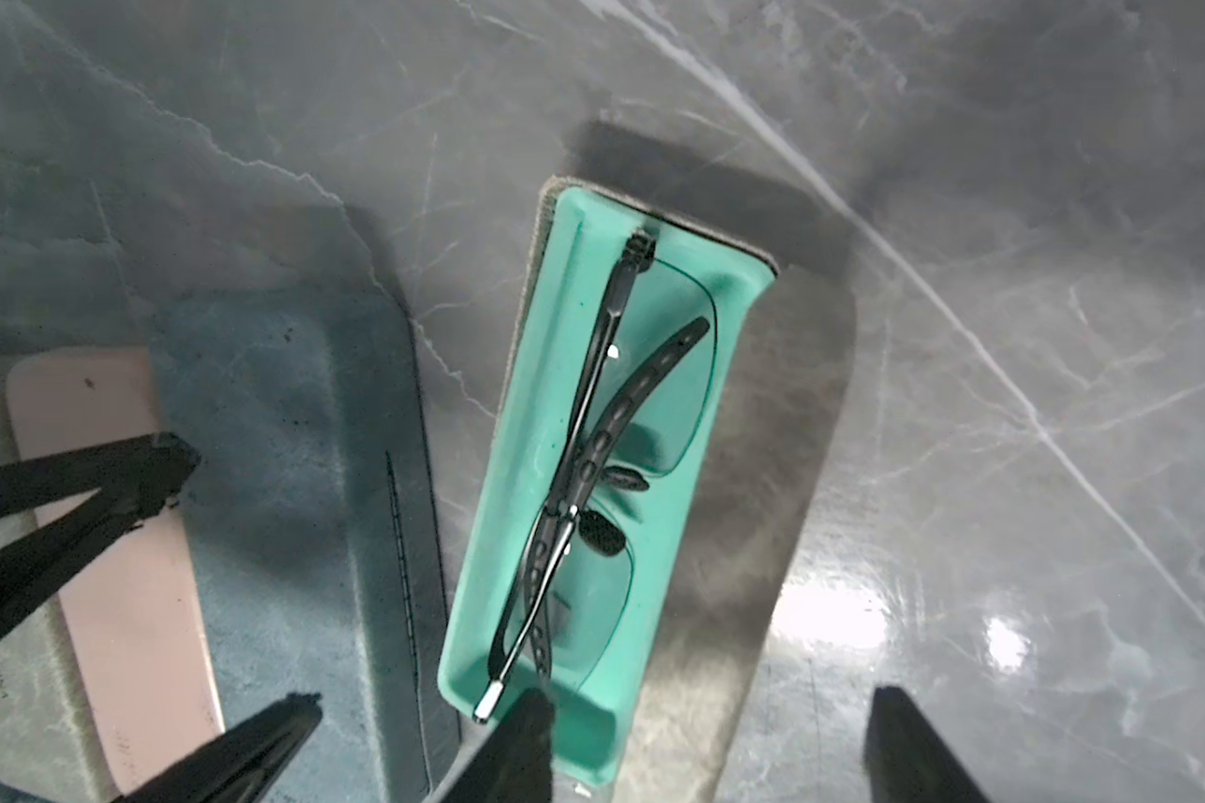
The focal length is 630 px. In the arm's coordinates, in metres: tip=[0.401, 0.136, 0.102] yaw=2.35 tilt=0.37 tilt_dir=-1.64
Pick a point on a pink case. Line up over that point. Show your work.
Pink case: pixel (80, 393)
Where the gripper would land: (765, 497)
Gap right in the picture ≈ -0.213 m
Gap up in the picture ≈ 0.022 m
Picture right, in the arm's axes = (cos(yaw), sin(yaw)) = (cos(2.35), sin(2.35)) = (-0.703, 0.711)
Picture up, in the arm's axes = (-sin(yaw), cos(yaw)) = (-0.711, -0.703)
Move = gap right · picture right + gap up · picture up = -0.213 · (-0.703, 0.711) + 0.022 · (-0.711, -0.703) = (0.134, -0.167) m
Target = tip + move = (0.401, 0.136) + (0.134, -0.167) = (0.535, -0.031) m
Distance to move = √(0.134² + (-0.167)²) = 0.214 m
Lined up already (within 0.02 m)? 0.214 ≥ 0.02, so no
